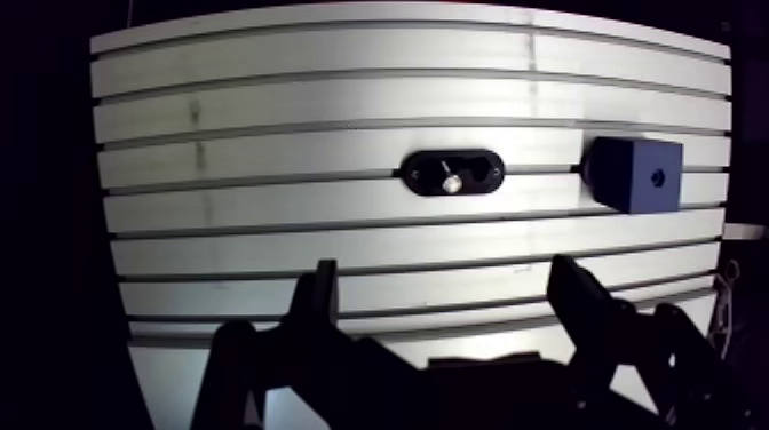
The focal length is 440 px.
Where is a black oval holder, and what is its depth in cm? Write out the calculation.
Location: (481, 173)
Opposite edges: (394, 174), (504, 171)
Size in pixels = √((504 − 394)² + (174 − 171)²) = 110 px
Physical size ≈ 11.2 cm
Depth = focal length × physical size / size in pixels = 440 × 11.2 / 110 = 44.8 cm
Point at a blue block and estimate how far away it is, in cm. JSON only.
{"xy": [627, 172], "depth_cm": 38.3}
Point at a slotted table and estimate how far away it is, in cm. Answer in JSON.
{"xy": [287, 137], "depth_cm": 41.8}
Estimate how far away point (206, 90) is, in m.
0.40
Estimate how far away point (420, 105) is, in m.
0.42
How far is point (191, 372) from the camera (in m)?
0.46
